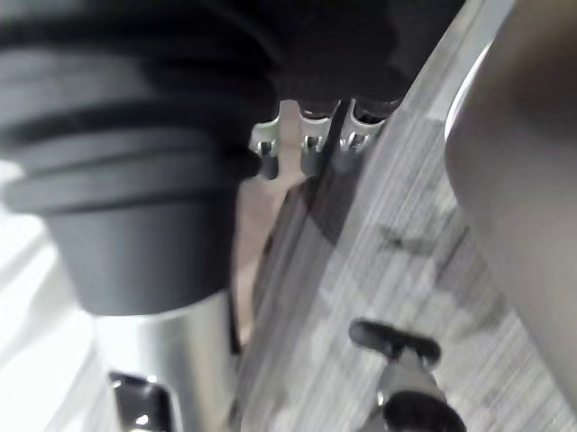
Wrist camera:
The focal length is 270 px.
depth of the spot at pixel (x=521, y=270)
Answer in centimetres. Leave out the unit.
13.6
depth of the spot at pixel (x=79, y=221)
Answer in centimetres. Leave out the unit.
6.4
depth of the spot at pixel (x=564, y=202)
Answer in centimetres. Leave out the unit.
11.5
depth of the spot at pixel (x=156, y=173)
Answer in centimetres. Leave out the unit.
6.3
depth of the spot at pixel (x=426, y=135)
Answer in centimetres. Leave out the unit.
51.1
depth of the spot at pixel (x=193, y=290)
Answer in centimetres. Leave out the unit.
7.8
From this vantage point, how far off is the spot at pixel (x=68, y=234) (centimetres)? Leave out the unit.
7.0
